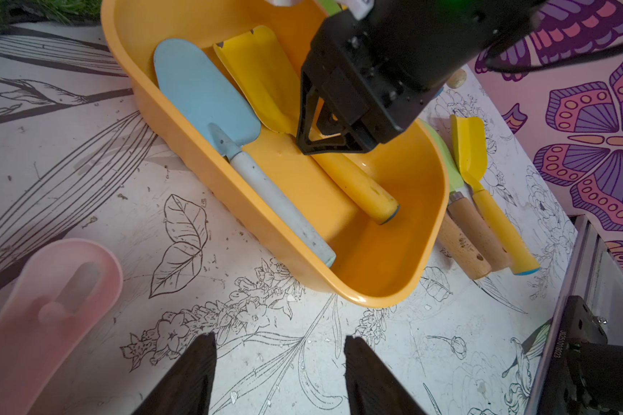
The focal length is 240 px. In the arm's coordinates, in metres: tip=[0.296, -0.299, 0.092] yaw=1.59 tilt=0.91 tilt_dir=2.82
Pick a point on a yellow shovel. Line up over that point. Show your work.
Yellow shovel: at (467, 128)
Spot straight below the gripper: (234, 334)
Error right in the image ≈ 0.297 m
Error up in the image ≈ 0.229 m
Image right, in the arm's axes = (cos(yaw), sin(yaw)) = (cos(1.59), sin(1.59)) = (-0.019, 1.000)
Image up, in the arm's axes = (-sin(yaw), cos(yaw)) = (-1.000, -0.019)
Move = error right × image right + error up × image up = 0.297 × (-0.019, 1.000) + 0.229 × (-1.000, -0.019) = (-0.235, 0.293) m
Goal = tip + move = (0.296, -0.299) + (-0.235, 0.293) = (0.061, -0.006) m
Distance to move = √((-0.235)² + 0.293²) = 0.376 m
Lined up already (within 0.02 m)? 0.376 ≥ 0.02, so no
